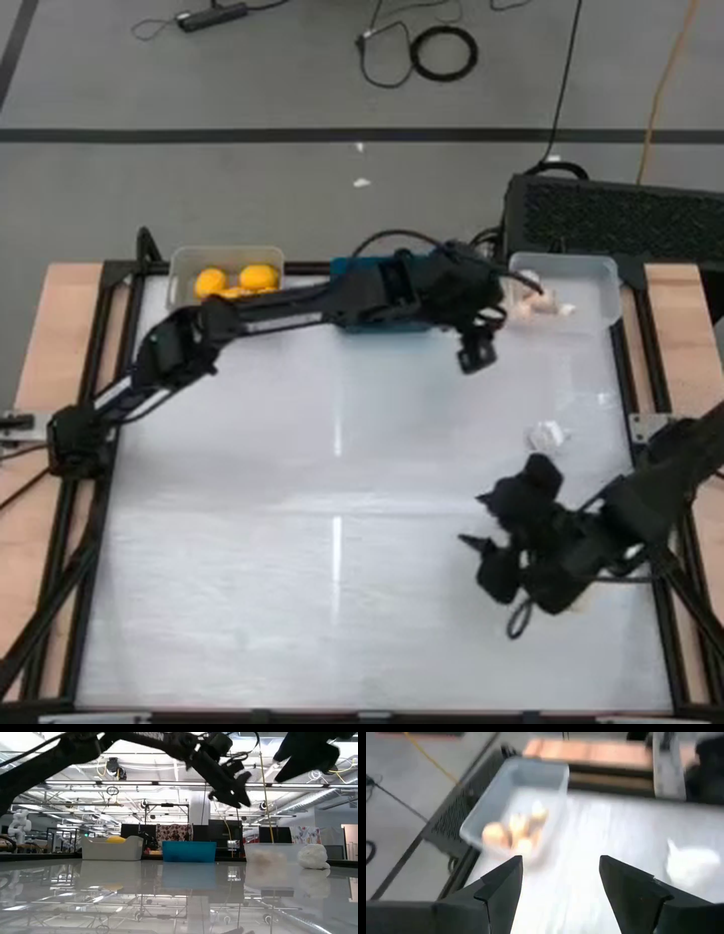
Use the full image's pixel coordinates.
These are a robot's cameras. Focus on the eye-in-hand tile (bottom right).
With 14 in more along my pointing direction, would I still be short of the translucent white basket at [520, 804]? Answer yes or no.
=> no
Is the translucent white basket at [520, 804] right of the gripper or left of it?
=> left
